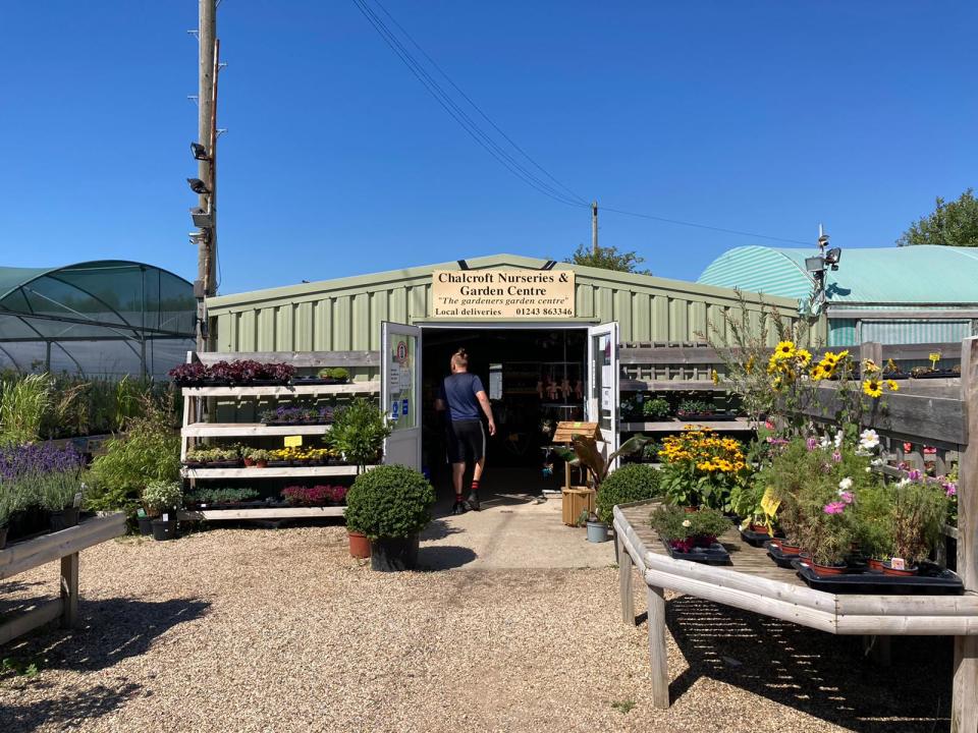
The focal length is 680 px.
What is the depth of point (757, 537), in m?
3.562
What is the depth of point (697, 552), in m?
3.238
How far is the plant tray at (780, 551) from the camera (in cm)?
313.9
